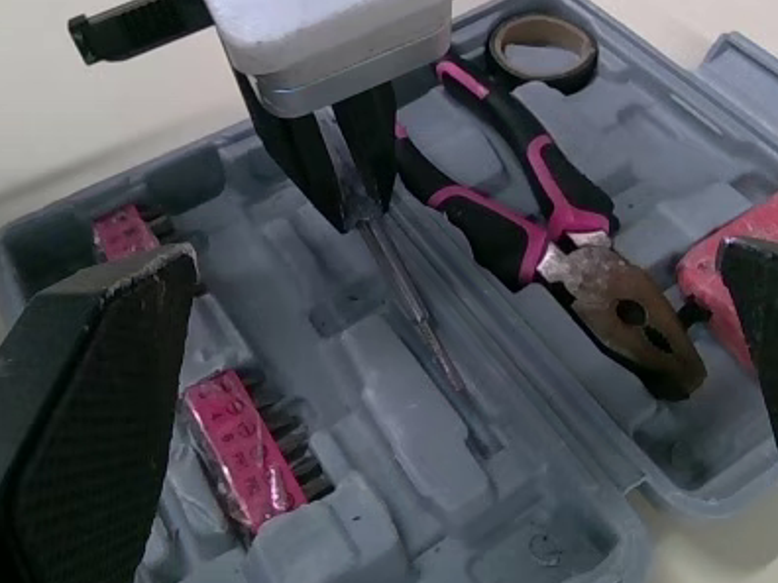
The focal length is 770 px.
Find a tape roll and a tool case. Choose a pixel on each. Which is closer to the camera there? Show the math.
Tape roll: pixel (527, 32), depth ≈ 31.4 cm
Tool case: pixel (474, 538), depth ≈ 19.9 cm
Depths: 19.9 < 31.4
Closer to the camera: tool case
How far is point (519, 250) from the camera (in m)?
0.245
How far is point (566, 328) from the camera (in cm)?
22.9
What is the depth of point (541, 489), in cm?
20.3
